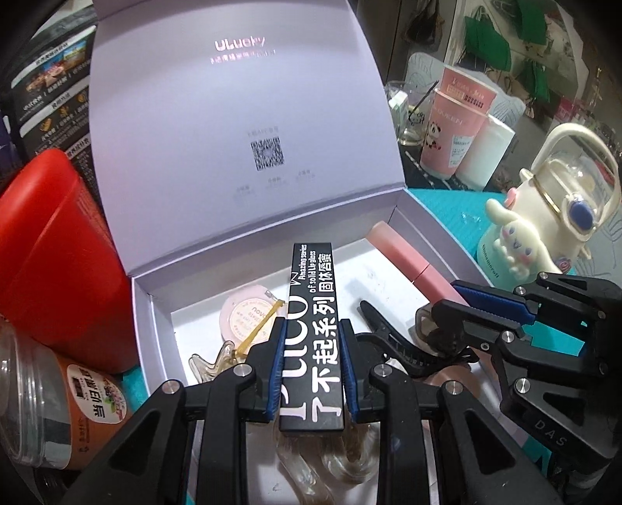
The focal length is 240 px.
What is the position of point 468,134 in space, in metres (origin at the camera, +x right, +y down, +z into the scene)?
(0.219, -0.178, 0.239)

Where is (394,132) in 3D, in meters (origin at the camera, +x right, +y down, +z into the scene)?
(0.070, -0.108, 0.166)

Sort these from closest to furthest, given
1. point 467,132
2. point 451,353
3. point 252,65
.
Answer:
point 252,65 < point 451,353 < point 467,132

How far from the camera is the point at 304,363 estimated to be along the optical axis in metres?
0.094

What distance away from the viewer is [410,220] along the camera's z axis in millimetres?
192

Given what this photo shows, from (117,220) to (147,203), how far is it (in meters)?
0.023

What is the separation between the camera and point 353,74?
13.9 cm

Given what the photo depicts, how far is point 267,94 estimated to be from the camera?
0.404ft

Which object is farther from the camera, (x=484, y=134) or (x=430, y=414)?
(x=484, y=134)

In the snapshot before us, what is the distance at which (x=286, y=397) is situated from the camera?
84 mm

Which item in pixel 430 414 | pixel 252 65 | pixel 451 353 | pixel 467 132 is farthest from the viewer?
pixel 467 132

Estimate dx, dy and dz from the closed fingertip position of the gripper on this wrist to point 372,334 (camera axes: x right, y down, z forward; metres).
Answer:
(0.041, 0.012, 0.017)

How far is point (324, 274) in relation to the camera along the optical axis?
128 mm

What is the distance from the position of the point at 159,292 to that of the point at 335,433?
14.0cm

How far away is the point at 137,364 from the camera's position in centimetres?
13.9

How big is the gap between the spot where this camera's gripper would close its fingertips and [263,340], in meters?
0.039

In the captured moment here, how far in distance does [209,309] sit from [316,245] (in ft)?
0.319

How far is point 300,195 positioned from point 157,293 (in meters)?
0.120

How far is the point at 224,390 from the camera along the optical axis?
66mm

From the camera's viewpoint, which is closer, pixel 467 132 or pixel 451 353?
pixel 451 353

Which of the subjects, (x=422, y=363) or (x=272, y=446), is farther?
(x=422, y=363)

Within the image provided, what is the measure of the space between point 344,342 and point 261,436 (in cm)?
9.4

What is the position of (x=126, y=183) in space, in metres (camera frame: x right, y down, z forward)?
(-0.108, -0.047, 0.105)

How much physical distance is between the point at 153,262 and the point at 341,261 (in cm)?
14.7

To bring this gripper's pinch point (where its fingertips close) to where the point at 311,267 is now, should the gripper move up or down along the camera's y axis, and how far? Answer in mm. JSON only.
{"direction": "up", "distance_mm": 32}

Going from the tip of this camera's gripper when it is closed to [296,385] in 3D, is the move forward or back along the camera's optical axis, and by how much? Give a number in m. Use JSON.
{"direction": "back", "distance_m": 0.043}

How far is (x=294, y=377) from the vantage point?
9.0 centimetres
